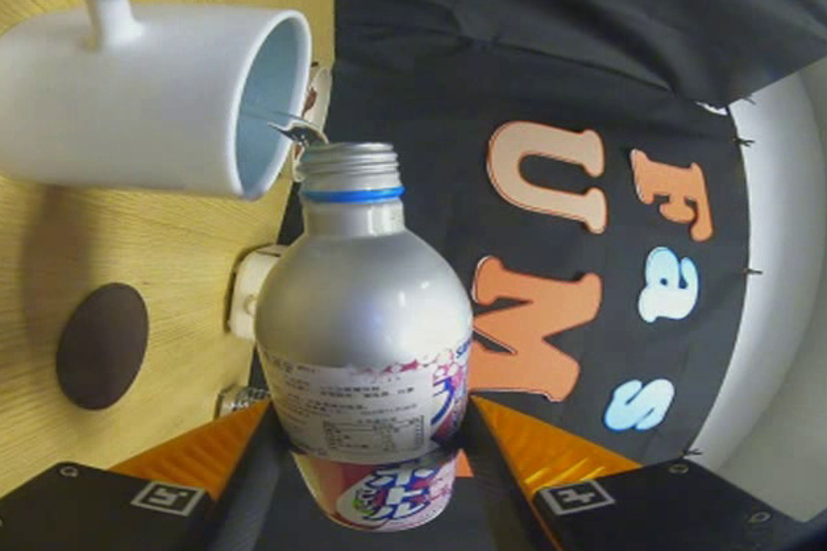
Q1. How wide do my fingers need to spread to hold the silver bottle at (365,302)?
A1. Around 2.3 inches, I'd say.

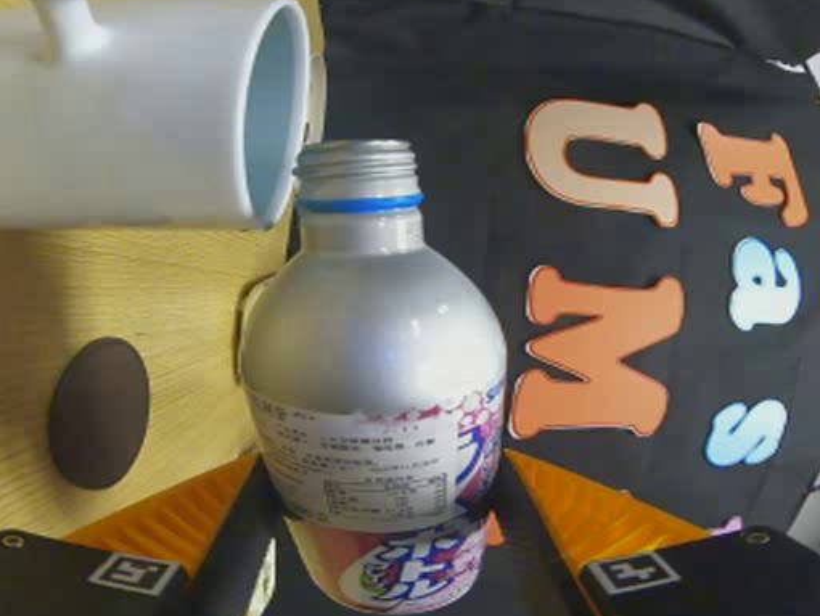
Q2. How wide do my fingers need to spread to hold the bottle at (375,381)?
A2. Around 2.3 inches, I'd say.

